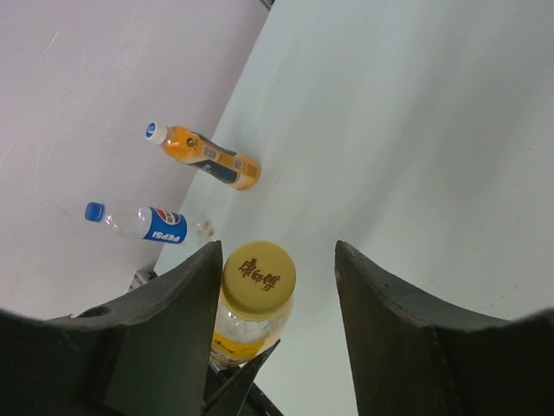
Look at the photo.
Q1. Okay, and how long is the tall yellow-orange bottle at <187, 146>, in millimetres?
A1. About 214mm

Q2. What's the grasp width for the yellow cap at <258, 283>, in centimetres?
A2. About 3.0cm

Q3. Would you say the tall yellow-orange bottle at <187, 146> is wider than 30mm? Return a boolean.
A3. True

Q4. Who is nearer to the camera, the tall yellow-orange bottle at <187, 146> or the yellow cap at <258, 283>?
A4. The yellow cap

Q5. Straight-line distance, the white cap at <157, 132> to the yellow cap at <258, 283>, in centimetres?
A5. About 42.4cm

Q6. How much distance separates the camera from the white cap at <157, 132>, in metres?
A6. About 0.496m

